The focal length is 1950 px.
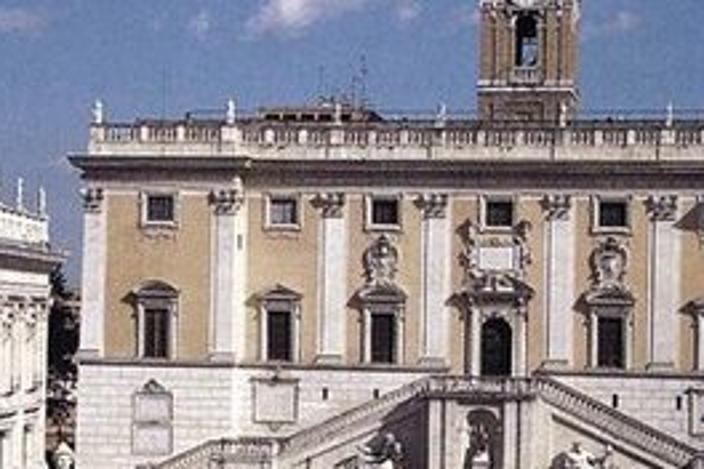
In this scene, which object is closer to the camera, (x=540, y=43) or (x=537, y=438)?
(x=537, y=438)

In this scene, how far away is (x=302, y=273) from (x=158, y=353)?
576cm

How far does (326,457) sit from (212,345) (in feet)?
20.2

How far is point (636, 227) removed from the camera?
216 ft

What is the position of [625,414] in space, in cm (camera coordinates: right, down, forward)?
(905, 596, 6457)

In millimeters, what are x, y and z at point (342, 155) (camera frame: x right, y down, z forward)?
(-325, -2717, 67729)

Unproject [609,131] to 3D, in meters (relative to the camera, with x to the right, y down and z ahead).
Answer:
(8.71, -3.47, 66.44)

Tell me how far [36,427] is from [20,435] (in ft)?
7.42

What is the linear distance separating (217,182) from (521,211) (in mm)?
10559

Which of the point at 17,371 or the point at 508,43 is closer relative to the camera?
the point at 17,371

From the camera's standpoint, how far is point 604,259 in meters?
66.2

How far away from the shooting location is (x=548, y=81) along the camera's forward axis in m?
74.6

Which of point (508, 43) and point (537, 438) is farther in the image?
point (508, 43)

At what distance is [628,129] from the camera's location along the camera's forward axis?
66.3 metres

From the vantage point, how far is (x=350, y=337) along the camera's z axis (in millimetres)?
67667

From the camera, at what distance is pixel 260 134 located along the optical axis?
68.7 meters

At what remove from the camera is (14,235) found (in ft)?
214

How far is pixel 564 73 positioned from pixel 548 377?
45.0 ft

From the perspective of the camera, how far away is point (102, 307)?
6871 centimetres

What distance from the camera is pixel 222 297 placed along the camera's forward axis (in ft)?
222

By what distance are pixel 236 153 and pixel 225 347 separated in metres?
6.75
